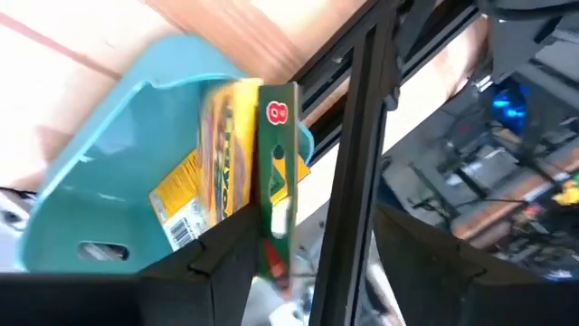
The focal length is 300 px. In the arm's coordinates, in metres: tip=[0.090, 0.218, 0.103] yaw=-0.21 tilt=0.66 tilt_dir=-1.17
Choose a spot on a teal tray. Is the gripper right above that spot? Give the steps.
Teal tray: at (133, 140)
Where the gripper would land: (226, 54)
Gap right in the image ≈ -0.071 m
Gap up in the image ≈ -0.042 m
Image right, in the arm's axes = (cos(yaw), sin(yaw)) = (cos(-0.21), sin(-0.21)) = (0.978, -0.208)
Image up, in the arm's axes = (-sin(yaw), cos(yaw)) = (0.208, 0.978)
Move = gap right * image right + gap up * image up = -0.071 * (0.978, -0.208) + (-0.042) * (0.208, 0.978) = (-0.078, -0.026) m
Goal = tip + move = (0.090, 0.218) + (-0.078, -0.026) = (0.012, 0.192) m
Length of the move = sqrt((-0.078)^2 + (-0.026)^2) = 0.082 m
Lined up (within 0.02 m)? 0.082 >= 0.02, so no
